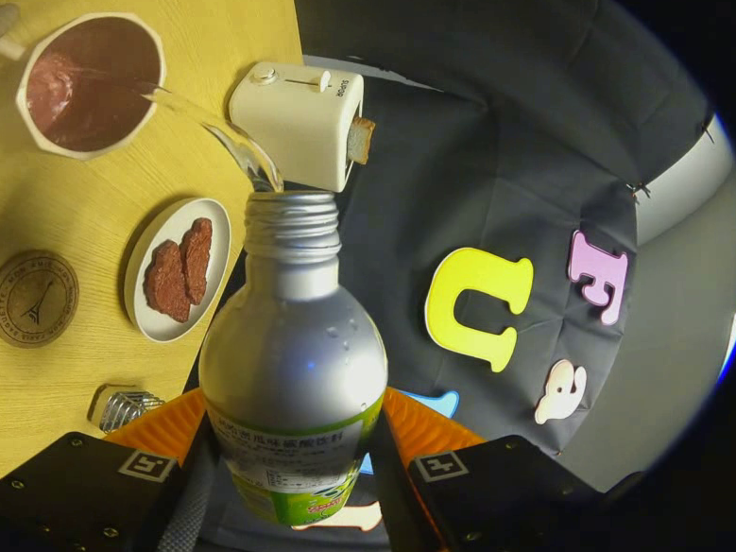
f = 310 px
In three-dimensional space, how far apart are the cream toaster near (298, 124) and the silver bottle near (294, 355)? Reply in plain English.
They're about 33.5 centimeters apart.

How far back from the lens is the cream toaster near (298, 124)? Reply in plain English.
31.7 centimeters.

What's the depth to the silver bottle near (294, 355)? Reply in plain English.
About 8.0 centimeters.

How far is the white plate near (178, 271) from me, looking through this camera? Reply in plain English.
I'd say 32.5 centimeters.

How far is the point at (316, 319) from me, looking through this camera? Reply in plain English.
It's 8.6 centimeters away.

